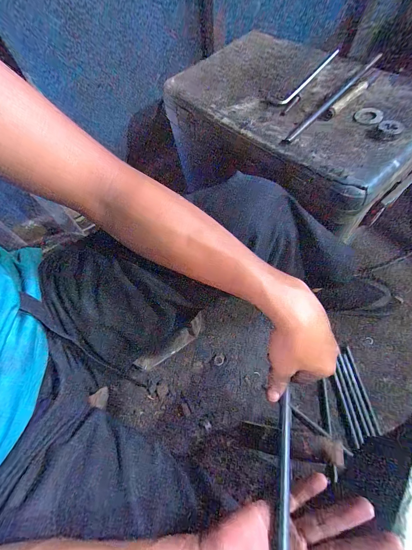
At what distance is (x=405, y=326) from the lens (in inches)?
24.93

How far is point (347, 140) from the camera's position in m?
0.40

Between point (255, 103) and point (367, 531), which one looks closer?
point (367, 531)

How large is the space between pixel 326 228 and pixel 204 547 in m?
0.44

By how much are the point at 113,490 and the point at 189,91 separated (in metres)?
0.80

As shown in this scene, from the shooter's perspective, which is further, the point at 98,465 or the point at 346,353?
the point at 346,353

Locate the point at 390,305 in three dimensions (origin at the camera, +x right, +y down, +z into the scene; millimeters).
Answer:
(466, 77, 638)

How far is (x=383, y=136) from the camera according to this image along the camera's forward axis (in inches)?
15.67

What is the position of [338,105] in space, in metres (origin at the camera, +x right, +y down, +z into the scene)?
(0.225, -0.289, 0.429)

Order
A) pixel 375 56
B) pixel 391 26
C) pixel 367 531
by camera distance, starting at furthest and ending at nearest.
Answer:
pixel 375 56 → pixel 391 26 → pixel 367 531

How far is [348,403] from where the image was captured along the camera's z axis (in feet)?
1.81

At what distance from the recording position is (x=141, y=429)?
0.56 meters

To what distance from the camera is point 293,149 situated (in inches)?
16.40

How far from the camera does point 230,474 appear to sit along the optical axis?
0.51 m

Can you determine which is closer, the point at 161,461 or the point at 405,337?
the point at 161,461

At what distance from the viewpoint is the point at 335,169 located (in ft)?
1.23

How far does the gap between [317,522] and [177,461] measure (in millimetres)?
385

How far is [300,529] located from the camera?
22.9 cm

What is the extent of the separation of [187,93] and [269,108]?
0.561 ft

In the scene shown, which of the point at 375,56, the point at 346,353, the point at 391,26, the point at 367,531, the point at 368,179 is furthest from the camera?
the point at 346,353

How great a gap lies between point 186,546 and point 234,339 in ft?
1.45

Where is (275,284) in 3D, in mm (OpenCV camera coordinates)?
(67, 9, 241)

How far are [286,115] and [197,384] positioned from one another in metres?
0.60
